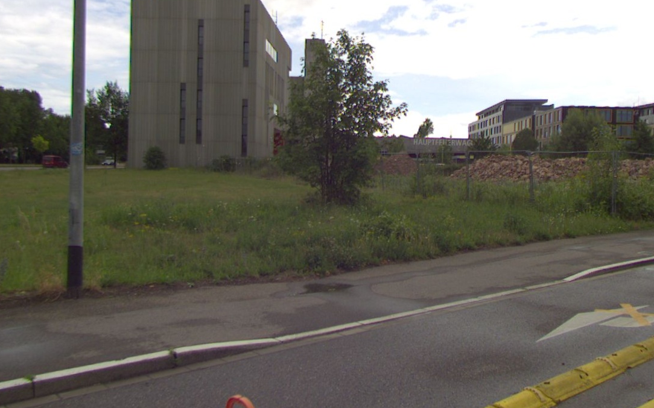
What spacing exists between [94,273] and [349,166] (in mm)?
11413

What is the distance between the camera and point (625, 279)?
330 inches

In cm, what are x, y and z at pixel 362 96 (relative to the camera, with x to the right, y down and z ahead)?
(113, -332, 1903)

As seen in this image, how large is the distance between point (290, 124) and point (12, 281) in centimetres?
1199

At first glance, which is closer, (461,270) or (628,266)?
(461,270)

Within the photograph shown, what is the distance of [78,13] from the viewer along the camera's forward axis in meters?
6.23

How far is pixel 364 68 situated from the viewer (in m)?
17.5

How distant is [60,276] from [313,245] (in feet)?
12.8

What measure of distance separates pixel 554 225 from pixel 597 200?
3.73 m

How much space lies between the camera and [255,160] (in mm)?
72217

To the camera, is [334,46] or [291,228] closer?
[291,228]

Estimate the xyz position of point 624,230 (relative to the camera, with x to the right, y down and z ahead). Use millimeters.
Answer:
(7242, 617, 14399)

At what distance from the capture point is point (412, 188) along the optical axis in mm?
26085

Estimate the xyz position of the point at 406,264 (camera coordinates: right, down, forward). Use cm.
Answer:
(123, 89, 926)

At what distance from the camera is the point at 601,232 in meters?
13.8

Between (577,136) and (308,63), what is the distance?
6013 centimetres

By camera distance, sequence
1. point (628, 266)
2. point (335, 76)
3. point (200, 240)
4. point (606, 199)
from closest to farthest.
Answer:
point (628, 266) → point (200, 240) → point (606, 199) → point (335, 76)

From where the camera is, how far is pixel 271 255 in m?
8.82

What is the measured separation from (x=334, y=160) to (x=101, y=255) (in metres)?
10.3

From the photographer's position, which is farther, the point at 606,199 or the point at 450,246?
the point at 606,199

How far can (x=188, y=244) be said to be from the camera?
9.98 metres

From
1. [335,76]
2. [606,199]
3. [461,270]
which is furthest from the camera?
[335,76]

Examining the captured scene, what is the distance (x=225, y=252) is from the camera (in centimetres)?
888
